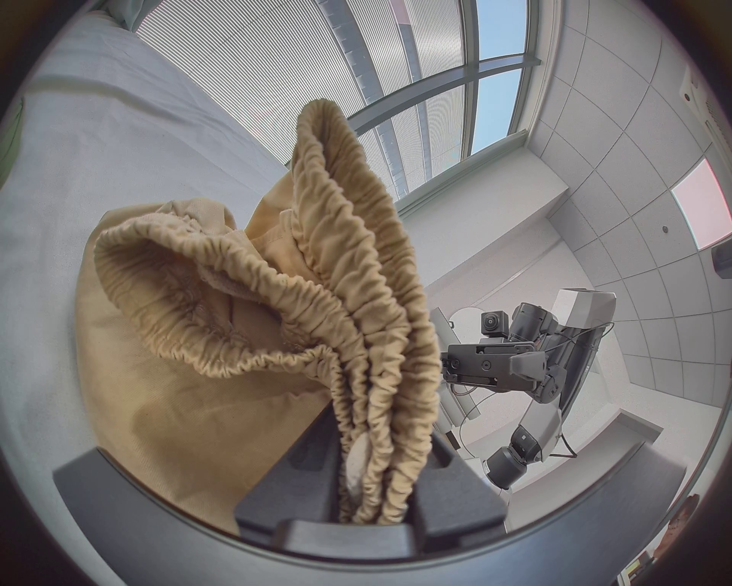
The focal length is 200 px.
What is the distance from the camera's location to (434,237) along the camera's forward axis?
193.6 cm

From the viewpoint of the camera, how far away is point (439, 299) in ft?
8.256

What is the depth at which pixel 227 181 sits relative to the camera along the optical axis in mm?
333

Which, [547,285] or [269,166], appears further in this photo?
[547,285]

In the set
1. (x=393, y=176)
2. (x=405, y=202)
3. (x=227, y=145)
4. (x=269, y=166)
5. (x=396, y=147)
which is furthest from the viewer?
(x=405, y=202)

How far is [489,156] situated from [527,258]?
1432 mm

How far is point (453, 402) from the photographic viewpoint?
1.972m

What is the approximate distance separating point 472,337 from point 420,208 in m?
1.730

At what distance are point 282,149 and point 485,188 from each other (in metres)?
2.014

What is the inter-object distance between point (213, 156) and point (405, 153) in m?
1.577

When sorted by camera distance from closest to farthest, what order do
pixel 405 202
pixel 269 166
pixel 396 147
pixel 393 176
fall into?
1. pixel 269 166
2. pixel 396 147
3. pixel 393 176
4. pixel 405 202

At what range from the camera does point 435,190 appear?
1850 mm

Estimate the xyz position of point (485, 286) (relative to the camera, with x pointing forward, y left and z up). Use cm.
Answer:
(237.8, -159.5, 9.8)

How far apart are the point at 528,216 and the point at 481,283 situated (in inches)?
40.33

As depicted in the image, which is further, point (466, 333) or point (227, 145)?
point (466, 333)

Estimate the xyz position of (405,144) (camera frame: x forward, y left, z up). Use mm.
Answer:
(1345, -319, 1210)

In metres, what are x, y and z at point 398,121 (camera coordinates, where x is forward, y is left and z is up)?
(1.137, -0.239, 1.246)

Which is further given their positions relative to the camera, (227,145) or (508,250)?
(508,250)

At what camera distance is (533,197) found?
1.678 meters

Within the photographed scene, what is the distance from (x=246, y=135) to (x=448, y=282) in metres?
2.343

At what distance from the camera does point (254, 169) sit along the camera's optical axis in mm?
508

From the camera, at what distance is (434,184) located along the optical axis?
1794mm

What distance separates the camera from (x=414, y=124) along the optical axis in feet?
3.957
